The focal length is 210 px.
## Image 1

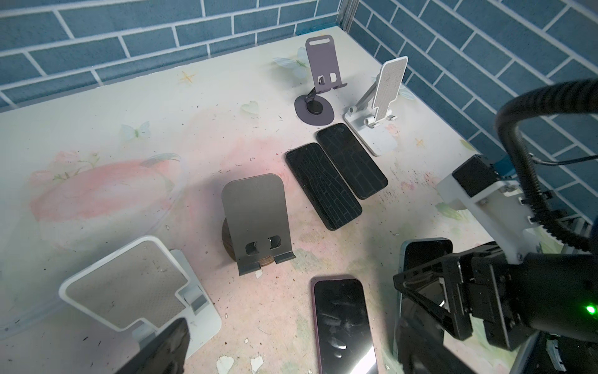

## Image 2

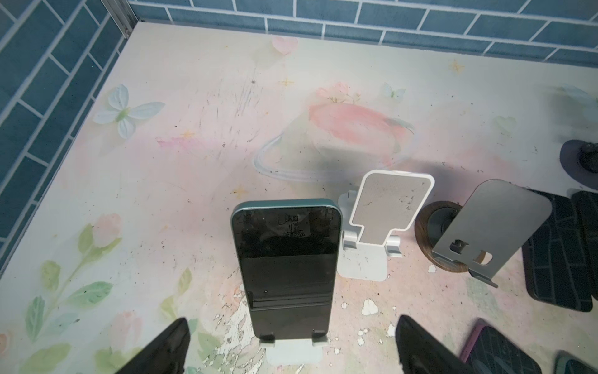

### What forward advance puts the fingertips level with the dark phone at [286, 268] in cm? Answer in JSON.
{"answer_cm": 5}

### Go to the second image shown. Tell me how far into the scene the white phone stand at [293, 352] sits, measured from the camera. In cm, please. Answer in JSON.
{"answer_cm": 24}

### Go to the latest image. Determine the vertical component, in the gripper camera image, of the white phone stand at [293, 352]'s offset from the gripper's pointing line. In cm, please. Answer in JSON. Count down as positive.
{"down_cm": 16}

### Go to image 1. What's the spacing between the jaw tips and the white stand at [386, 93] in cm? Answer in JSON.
{"answer_cm": 40}

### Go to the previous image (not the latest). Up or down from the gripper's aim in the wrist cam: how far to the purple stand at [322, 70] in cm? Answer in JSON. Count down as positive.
{"down_cm": -11}

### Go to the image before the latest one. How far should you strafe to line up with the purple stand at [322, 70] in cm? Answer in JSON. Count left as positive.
{"left_cm": -5}

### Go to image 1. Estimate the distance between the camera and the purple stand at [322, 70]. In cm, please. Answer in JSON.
{"answer_cm": 36}

